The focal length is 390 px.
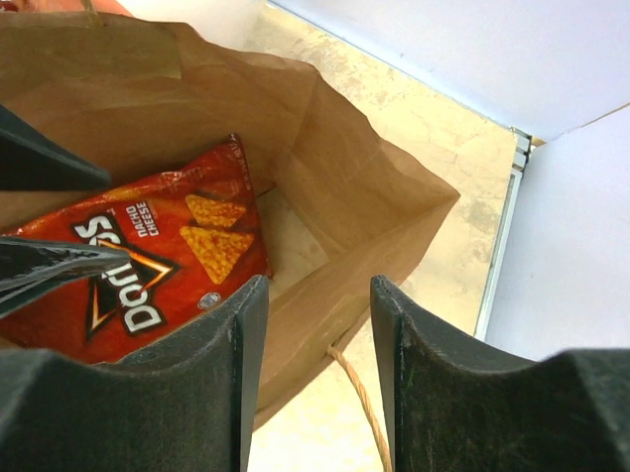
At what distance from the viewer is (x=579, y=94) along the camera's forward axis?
1.670 feet

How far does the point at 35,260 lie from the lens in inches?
4.93

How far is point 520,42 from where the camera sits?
46.6 cm

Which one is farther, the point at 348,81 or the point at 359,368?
the point at 348,81

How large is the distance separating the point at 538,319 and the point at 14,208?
556 millimetres

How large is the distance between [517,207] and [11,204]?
63.1cm

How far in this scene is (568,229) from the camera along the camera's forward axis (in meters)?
0.503

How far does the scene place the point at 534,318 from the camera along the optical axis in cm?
49.6

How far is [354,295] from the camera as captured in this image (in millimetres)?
239

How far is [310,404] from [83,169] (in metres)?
0.361

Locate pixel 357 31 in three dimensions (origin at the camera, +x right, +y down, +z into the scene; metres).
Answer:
(0.058, -0.280, 0.532)

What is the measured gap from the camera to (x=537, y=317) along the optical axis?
1.614ft

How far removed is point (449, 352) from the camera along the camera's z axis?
2.97 inches

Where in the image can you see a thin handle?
(359, 395)

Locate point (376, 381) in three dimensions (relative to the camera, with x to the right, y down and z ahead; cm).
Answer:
(7.5, 17.7, 47.0)

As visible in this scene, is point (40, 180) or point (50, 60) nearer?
point (40, 180)

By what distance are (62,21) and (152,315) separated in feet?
0.828

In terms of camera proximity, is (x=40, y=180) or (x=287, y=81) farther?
(x=287, y=81)
